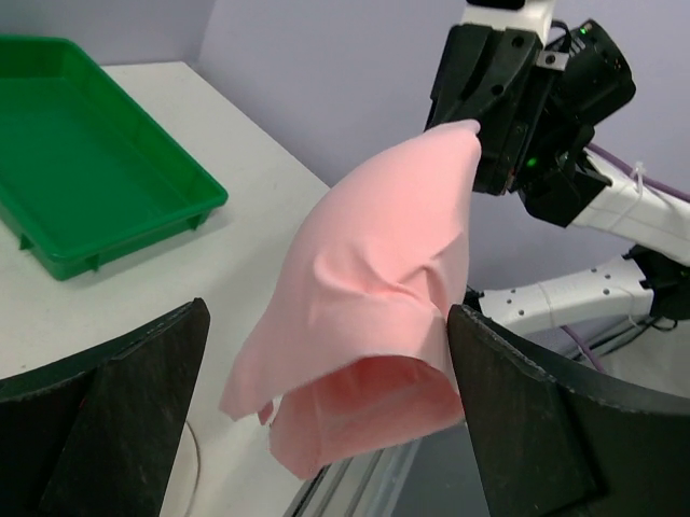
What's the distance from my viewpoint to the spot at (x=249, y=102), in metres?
0.92
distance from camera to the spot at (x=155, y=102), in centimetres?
75
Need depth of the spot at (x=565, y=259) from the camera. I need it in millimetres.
767
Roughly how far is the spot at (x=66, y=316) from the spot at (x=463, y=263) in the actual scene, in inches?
17
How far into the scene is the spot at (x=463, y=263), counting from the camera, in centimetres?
17
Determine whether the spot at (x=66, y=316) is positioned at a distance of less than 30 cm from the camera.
No
